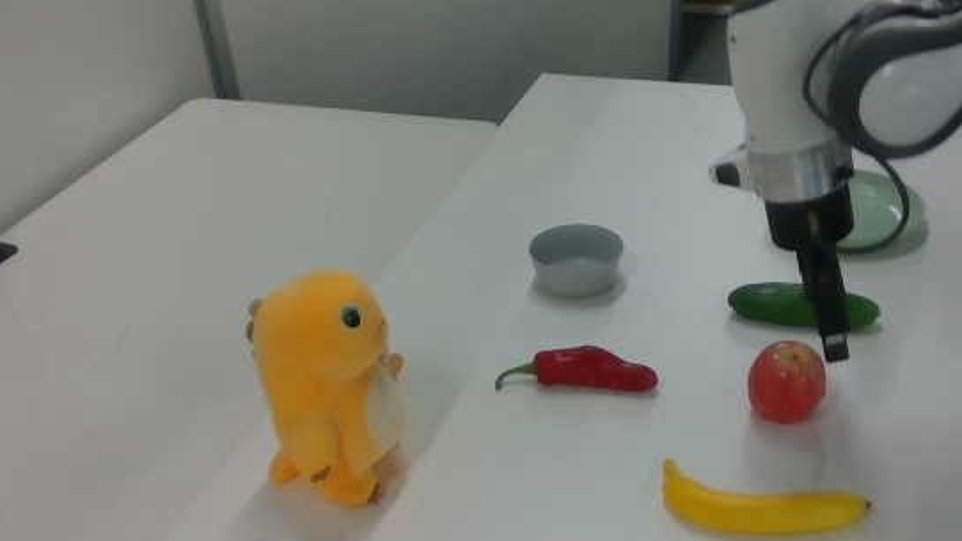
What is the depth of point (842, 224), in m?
0.975
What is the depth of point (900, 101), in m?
0.798
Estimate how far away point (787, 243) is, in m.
0.992
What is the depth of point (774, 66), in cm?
89.1
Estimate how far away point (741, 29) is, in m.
0.895
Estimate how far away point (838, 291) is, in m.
0.966
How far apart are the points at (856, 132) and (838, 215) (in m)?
0.149
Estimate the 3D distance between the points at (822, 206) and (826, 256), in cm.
4.9
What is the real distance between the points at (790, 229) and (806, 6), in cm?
19.9
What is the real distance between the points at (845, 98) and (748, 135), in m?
0.140
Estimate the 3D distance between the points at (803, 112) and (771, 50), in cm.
6.2
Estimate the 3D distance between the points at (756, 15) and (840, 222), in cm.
20.7
